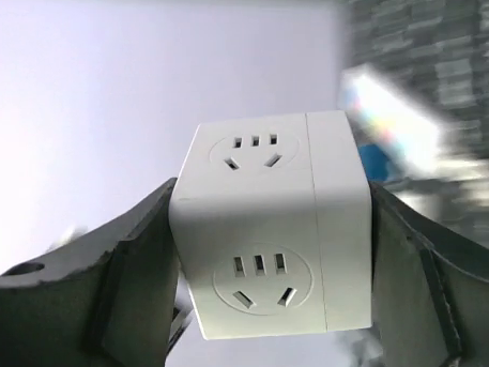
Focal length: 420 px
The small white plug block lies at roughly 11.0 centimetres from the camera.
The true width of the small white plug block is 5.3 centimetres.
